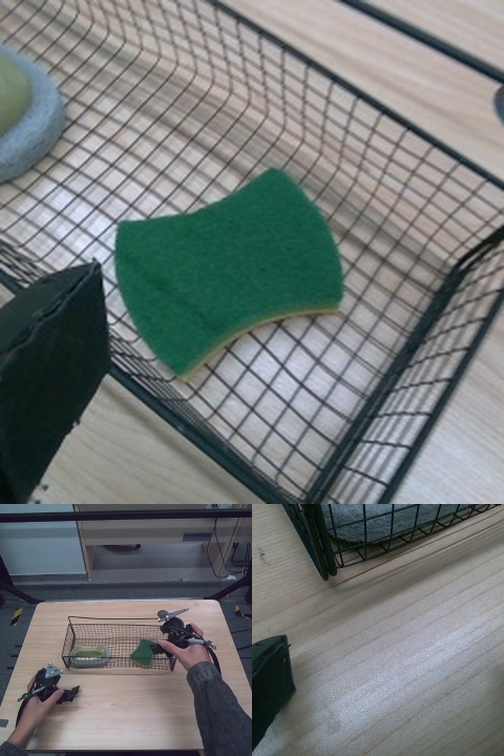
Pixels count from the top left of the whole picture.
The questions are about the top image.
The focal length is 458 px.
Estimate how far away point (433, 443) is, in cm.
21.0
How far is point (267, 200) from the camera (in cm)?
22.2
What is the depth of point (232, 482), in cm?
20.0
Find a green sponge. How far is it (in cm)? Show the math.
Location: (230, 269)
Endpoints: (131, 312), (324, 220)
Size in the image = sqrt((324 - 131)^2 + (312 - 220)^2) = 214 px
Real size: about 9.8 cm
Depth = focal length * real size / size in the image = 458 * 9.8 / 214 = 21.0 cm
